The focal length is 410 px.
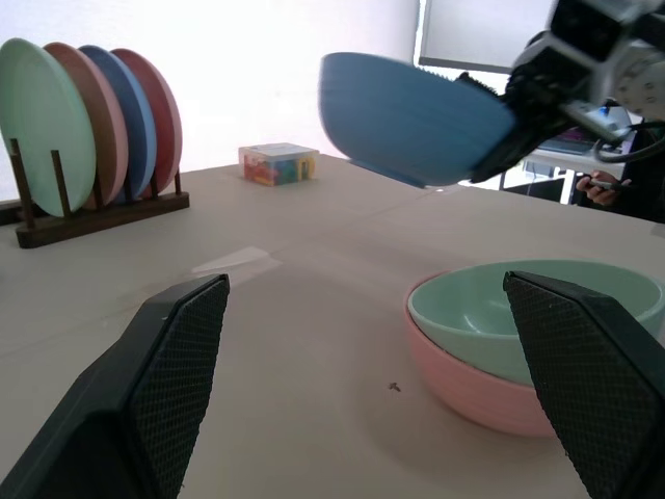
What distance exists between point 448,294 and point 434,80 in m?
0.14

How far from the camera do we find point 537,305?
0.287 ft

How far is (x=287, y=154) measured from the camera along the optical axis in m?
0.73

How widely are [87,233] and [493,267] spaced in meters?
0.46

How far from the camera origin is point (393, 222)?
1.848 ft

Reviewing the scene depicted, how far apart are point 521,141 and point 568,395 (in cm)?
25.4

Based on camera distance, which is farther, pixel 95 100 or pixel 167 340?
pixel 95 100

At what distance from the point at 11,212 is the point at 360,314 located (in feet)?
1.51

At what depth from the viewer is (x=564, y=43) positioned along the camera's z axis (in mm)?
265

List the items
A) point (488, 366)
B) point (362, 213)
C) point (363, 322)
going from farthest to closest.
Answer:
point (362, 213) > point (363, 322) > point (488, 366)

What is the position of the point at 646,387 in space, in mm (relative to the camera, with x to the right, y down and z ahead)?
(45, 20, 59)

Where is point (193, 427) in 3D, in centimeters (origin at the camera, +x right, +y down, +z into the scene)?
(-2.6, 3.3, 7.7)

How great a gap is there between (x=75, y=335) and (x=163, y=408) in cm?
29.9

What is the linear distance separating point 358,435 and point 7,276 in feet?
1.24

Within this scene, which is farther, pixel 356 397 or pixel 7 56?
pixel 7 56

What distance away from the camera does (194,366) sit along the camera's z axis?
7.8 centimetres

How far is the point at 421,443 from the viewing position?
8.78 inches

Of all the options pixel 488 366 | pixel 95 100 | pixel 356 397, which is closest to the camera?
pixel 488 366

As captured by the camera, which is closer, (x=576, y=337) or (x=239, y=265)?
(x=576, y=337)

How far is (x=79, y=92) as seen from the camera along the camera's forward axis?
454 mm

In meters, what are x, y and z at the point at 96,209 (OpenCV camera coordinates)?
(-0.295, -0.054, 0.506)

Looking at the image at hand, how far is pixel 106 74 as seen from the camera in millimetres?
477

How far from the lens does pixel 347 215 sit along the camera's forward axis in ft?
1.92
